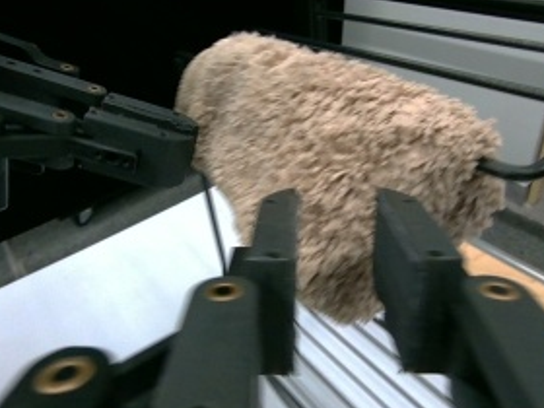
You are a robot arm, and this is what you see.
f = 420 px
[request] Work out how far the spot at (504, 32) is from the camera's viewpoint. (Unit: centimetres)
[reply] Around 118.9 cm.
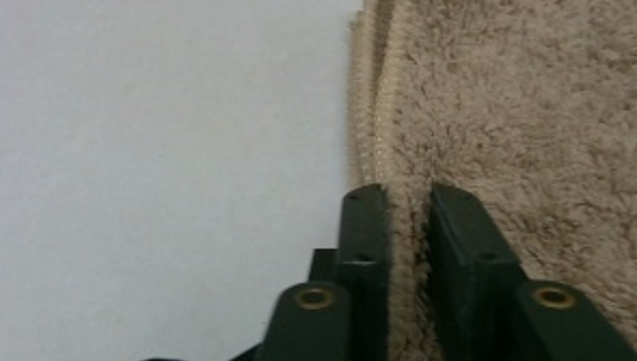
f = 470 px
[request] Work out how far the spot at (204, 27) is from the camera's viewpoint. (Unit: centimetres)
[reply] Around 17.0 cm.
